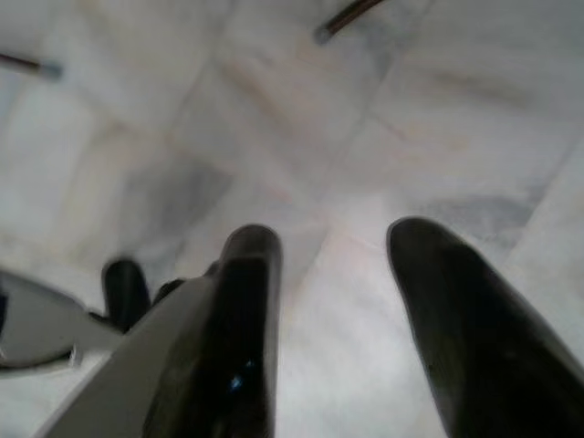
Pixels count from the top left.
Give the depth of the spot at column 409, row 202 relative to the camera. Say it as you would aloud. sixty centimetres
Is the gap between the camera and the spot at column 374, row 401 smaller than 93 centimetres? yes
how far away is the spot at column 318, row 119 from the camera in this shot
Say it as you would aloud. sixty centimetres
